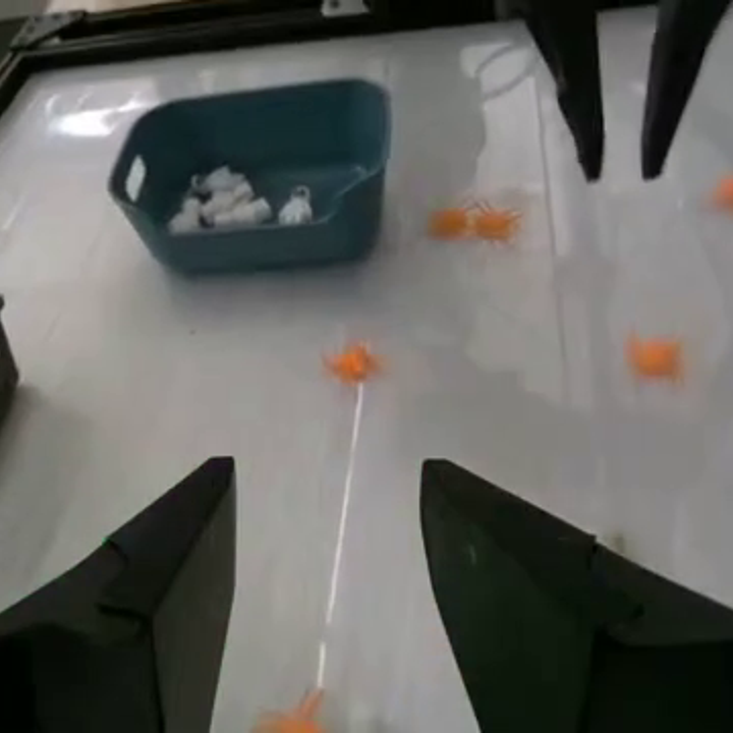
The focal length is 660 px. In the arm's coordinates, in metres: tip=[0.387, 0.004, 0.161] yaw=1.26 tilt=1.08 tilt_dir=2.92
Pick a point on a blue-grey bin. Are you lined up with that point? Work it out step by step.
Blue-grey bin: pixel (298, 135)
Where the gripper would land if it went straight down: (382, 729)
Offset right in the picture ≈ -0.012 m
Offset up in the picture ≈ 0.323 m
Picture right, in the arm's axes = (cos(yaw), sin(yaw)) = (cos(1.26), sin(1.26)) = (0.306, 0.952)
Picture up, in the arm's axes = (-sin(yaw), cos(yaw)) = (-0.952, 0.306)
Move = offset right × picture right + offset up × picture up = -0.012 × (0.306, 0.952) + 0.323 × (-0.952, 0.306) = (-0.311, 0.087) m
Goal = tip + move = (0.387, 0.004) + (-0.311, 0.087) = (0.076, 0.091) m
Distance to move = √((-0.311)² + 0.087²) = 0.323 m
Lined up (within 0.02 m)? 0.323 ≥ 0.02, so no
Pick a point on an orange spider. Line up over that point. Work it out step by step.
Orange spider: pixel (656, 363)
Where the gripper would land if it went straight down: (382, 729)
Offset right in the picture ≈ 0.139 m
Offset up in the picture ≈ 0.139 m
Picture right, in the arm's axes = (cos(yaw), sin(yaw)) = (cos(1.26), sin(1.26)) = (0.306, 0.952)
Picture up, in the arm's axes = (-sin(yaw), cos(yaw)) = (-0.952, 0.306)
Move = offset right × picture right + offset up × picture up = 0.139 × (0.306, 0.952) + 0.139 × (-0.952, 0.306) = (-0.090, 0.175) m
Goal = tip + move = (0.387, 0.004) + (-0.090, 0.175) = (0.297, 0.179) m
Distance to move = √((-0.090)² + 0.175²) = 0.197 m
Already lined up (within 0.02 m)? 0.197 ≥ 0.02, so no
